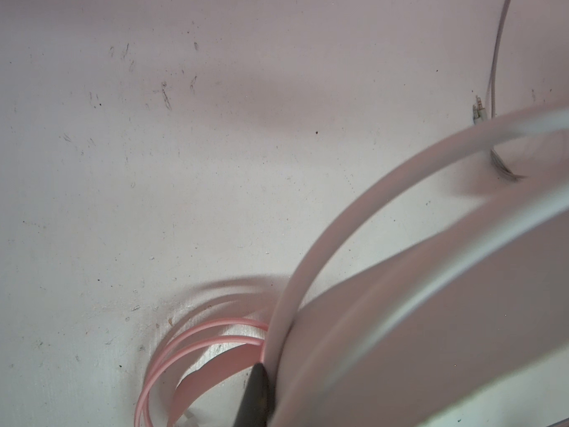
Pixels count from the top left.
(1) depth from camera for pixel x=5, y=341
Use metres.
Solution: 0.223 metres
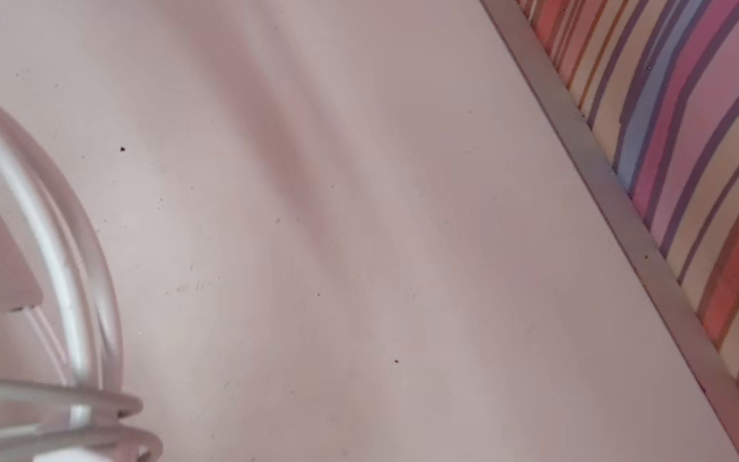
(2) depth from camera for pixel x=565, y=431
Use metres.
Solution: 0.337 metres
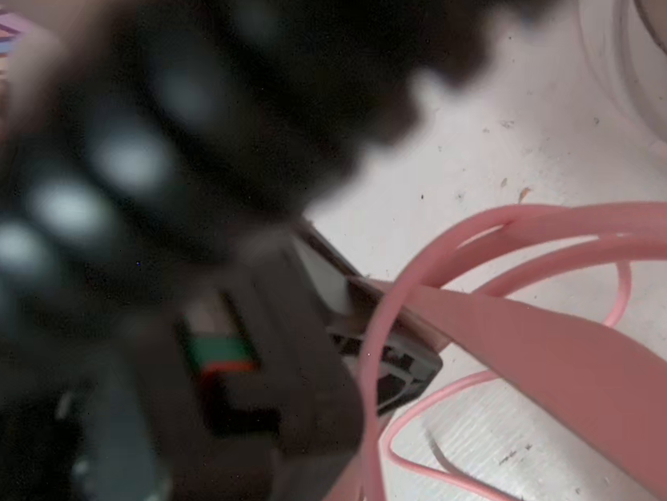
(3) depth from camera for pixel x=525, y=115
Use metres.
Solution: 0.249 metres
